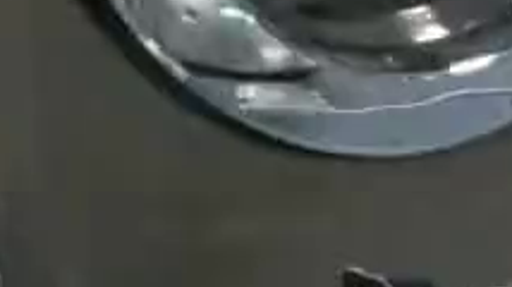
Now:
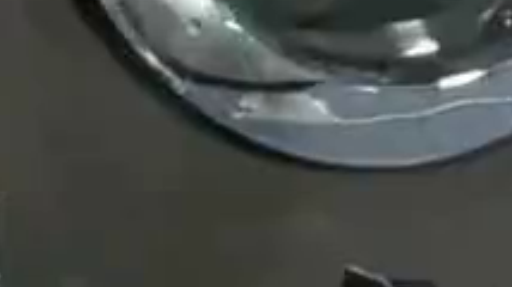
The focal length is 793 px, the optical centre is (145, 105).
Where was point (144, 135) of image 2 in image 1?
[144, 123]
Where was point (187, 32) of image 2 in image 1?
[184, 22]
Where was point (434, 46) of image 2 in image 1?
[434, 34]
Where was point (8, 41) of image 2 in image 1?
[6, 29]
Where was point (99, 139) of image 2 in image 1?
[98, 128]
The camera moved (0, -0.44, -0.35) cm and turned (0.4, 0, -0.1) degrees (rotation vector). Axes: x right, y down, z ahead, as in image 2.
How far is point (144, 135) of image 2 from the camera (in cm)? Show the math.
In image 1: (144, 123)
Lens distortion: small
With the camera's turn undone = (144, 123) rotated by (-0.4, 0, 0.1) degrees = (144, 129)
Parallax in y = 129 - 135 = -6 px, too small to triangulate
Estimated depth ≈ 59.5 cm
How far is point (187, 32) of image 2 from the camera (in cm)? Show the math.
In image 1: (184, 22)
Lens distortion: small
With the camera's turn undone = (184, 22) rotated by (-0.4, 0, 0.1) degrees = (184, 28)
Parallax in y = 28 - 32 = -4 px, too small to triangulate
Estimated depth ≈ 54.4 cm
